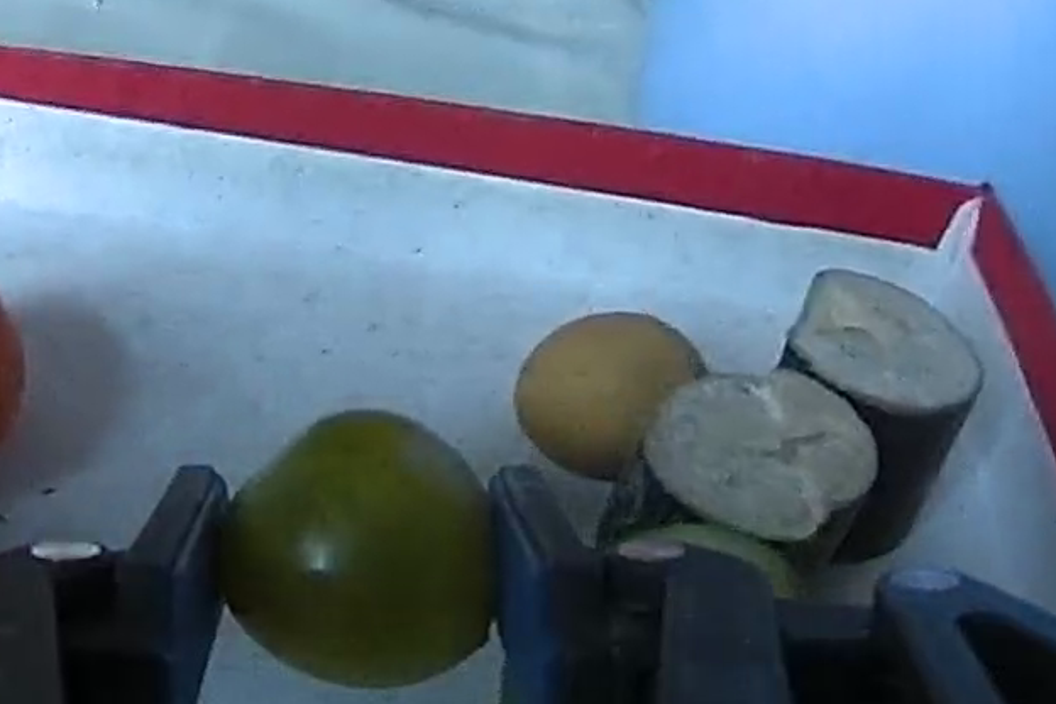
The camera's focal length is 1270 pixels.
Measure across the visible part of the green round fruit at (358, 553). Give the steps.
Physical span ≈ 3.1 cm
Edges: (358, 410), (358, 687)
Apparent span = 687 − 410 = 277 px
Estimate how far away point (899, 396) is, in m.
0.18
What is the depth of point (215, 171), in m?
0.25
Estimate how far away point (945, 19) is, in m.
0.24
